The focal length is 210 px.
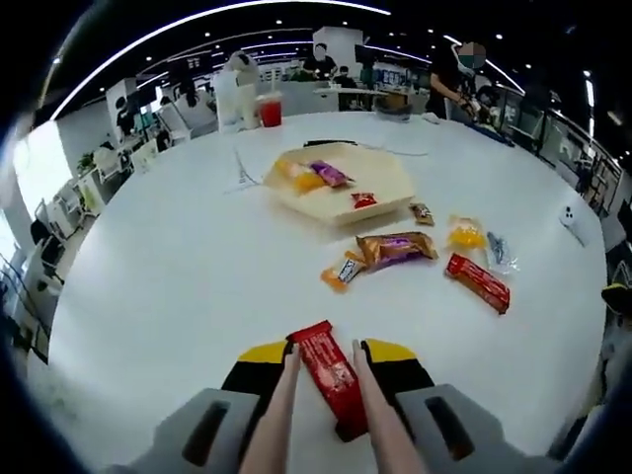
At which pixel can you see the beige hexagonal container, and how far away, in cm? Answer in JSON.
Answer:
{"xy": [385, 182], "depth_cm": 29.5}

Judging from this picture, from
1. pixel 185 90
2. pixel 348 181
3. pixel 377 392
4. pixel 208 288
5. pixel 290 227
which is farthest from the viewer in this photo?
pixel 185 90

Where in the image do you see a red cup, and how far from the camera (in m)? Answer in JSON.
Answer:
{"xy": [269, 109], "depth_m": 0.580}

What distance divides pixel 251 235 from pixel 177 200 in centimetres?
21.3

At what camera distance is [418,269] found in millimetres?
196

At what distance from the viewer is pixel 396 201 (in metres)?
0.230

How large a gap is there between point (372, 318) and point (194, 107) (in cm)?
212.7

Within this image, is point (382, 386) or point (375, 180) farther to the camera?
point (375, 180)

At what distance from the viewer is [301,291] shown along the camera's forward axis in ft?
0.602

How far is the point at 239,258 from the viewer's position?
0.213 m

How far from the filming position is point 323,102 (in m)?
2.179

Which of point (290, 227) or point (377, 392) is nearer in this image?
point (377, 392)

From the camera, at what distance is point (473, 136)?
0.710 metres

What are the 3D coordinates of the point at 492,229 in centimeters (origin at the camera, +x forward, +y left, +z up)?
(23.7, -25.7, 2.3)

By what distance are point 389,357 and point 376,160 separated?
1.037 ft

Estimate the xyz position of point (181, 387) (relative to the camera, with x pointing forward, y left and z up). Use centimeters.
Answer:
(11.2, 11.7, -11.9)

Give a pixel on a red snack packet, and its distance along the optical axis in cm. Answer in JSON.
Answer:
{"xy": [331, 375], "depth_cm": 11.8}

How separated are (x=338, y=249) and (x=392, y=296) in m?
0.076

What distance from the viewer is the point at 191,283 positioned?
7.41 inches

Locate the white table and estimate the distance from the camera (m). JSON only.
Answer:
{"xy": [177, 257], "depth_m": 0.215}

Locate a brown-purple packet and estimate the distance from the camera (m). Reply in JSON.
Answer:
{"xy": [395, 248], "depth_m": 0.195}

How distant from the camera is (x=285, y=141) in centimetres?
48.7
